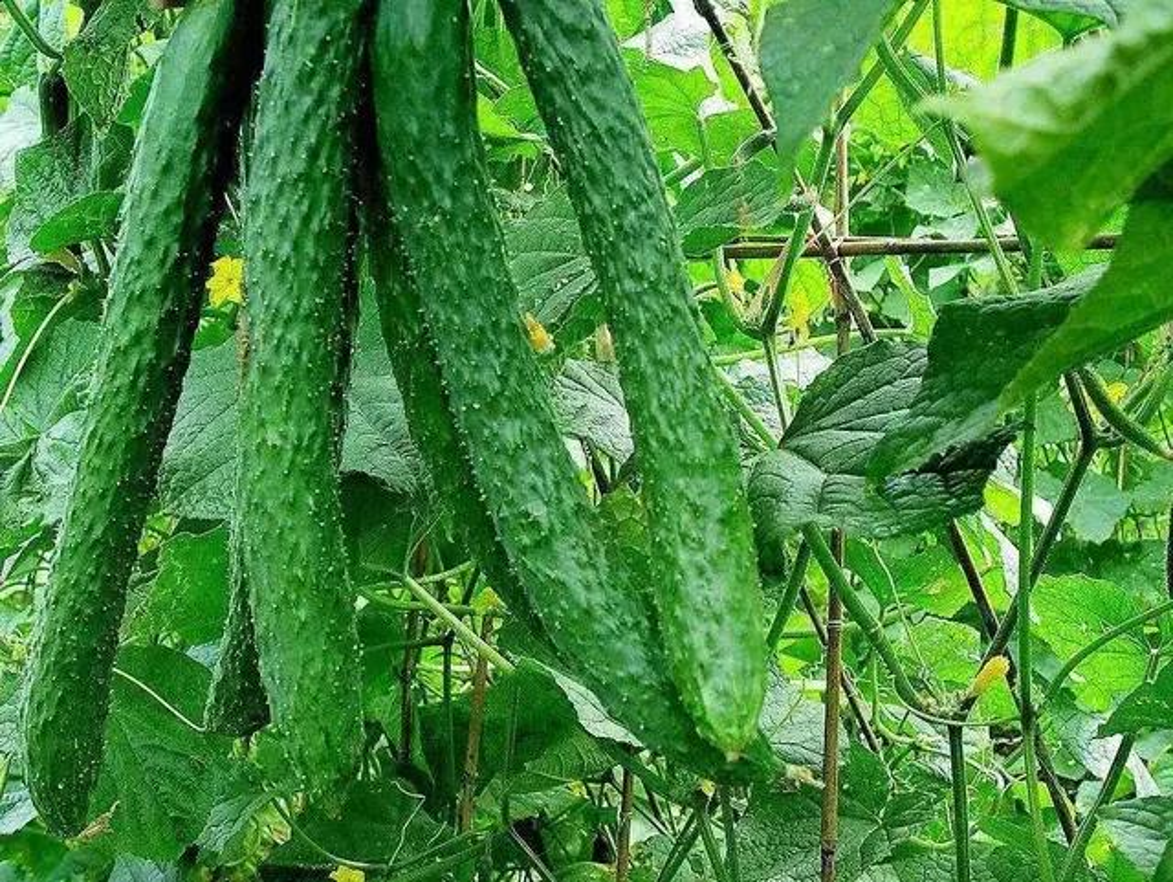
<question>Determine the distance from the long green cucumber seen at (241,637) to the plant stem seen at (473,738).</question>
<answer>About 30.3 centimetres.</answer>
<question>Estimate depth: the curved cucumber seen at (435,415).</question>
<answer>Roughly 86.5 centimetres from the viewpoint.</answer>
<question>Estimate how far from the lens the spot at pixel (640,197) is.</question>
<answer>80.5 centimetres, roughly.</answer>
